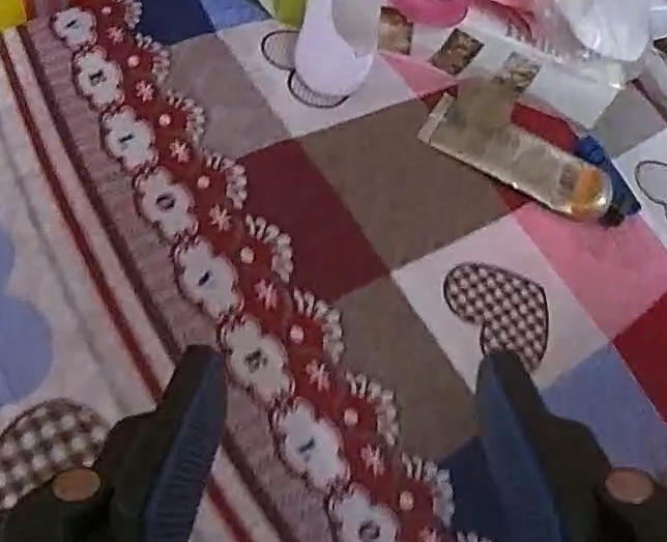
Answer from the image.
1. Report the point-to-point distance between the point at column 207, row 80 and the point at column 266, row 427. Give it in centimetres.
16.9
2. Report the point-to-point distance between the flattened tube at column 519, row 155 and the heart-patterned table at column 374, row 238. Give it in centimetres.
9.3
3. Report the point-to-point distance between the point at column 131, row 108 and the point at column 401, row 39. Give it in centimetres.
14.3
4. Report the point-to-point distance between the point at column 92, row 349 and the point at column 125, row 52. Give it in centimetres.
15.1
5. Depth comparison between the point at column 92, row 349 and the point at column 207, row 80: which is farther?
point at column 207, row 80
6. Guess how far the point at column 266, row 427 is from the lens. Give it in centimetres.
23.5
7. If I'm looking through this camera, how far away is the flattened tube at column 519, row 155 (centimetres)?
31.0
